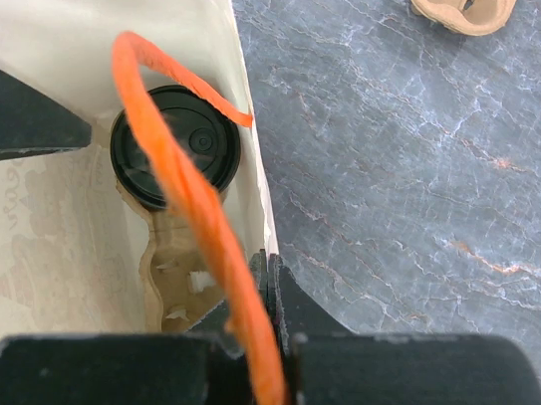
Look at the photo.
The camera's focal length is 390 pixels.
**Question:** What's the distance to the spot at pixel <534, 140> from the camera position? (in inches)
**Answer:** 16.2

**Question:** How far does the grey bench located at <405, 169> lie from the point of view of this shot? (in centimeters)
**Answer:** 40.3

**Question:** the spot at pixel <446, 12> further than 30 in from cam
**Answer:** Nope.

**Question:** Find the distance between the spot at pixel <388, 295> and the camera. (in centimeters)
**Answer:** 39.8

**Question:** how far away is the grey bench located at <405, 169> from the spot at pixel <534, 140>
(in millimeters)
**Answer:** 147

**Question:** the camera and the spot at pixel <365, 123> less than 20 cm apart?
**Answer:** Nope.

